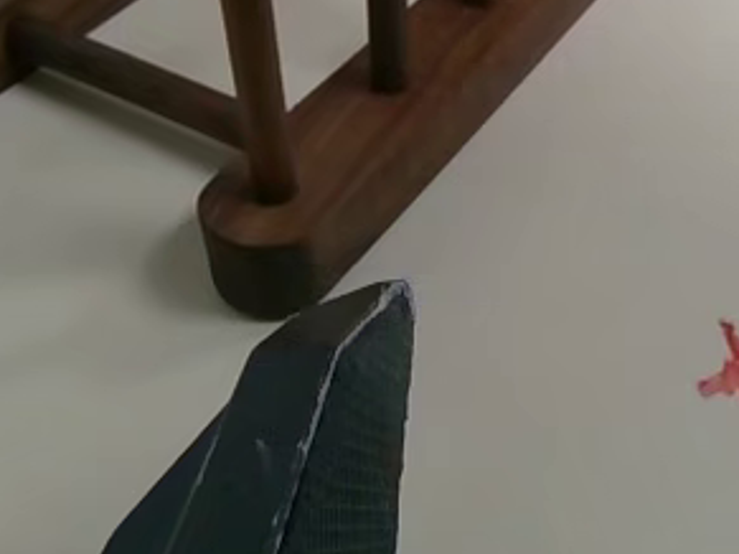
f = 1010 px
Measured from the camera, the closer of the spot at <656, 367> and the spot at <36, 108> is the spot at <656, 367>.
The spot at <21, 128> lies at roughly 9.0 inches from the camera.
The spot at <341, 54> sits 9.7 inches from the camera.
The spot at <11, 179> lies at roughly 8.6 inches from the camera.
